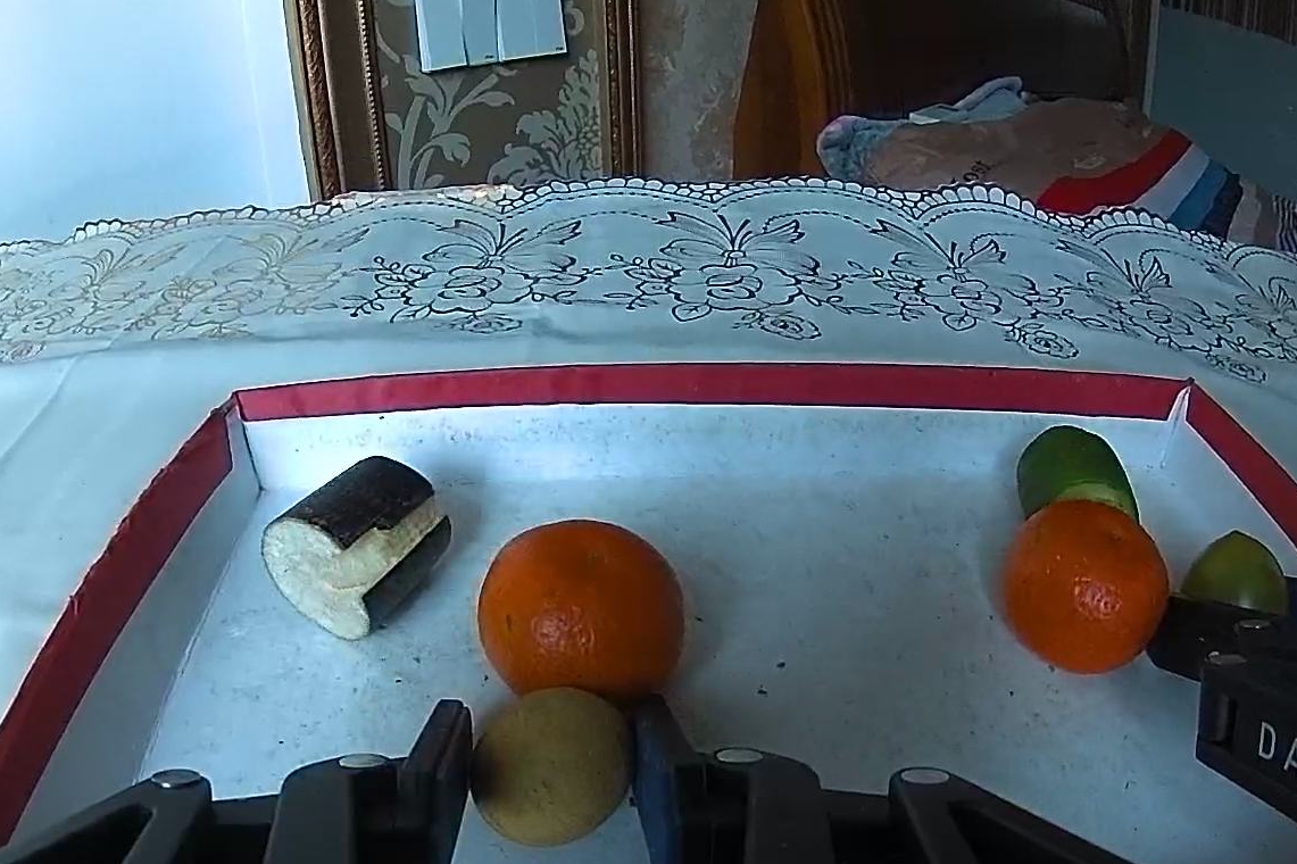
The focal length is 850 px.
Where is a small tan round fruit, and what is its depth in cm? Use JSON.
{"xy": [551, 767], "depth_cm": 13.6}
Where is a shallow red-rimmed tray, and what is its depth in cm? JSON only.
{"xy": [106, 603], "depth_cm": 17.6}
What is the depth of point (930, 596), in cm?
20.1
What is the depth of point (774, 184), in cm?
47.1
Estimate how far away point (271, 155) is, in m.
0.708
